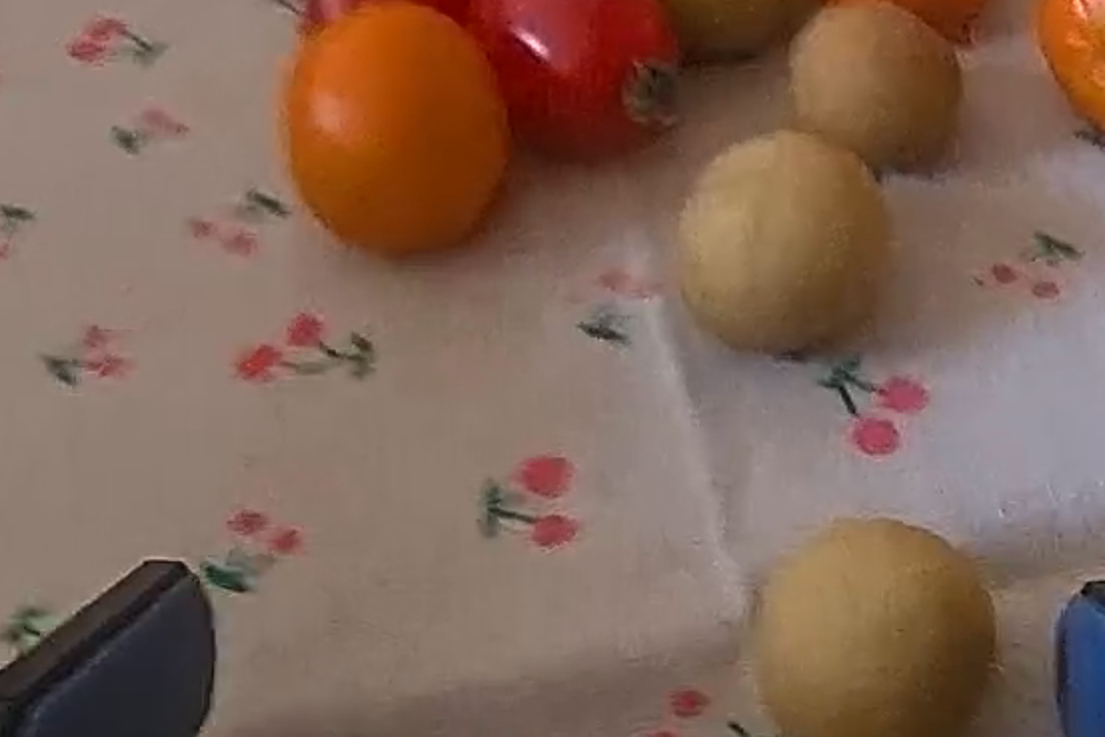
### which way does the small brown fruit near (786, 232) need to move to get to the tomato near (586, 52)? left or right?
Left

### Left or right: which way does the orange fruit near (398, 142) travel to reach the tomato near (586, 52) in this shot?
Right

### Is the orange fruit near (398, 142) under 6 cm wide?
Yes

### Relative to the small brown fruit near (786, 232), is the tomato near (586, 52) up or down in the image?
Up

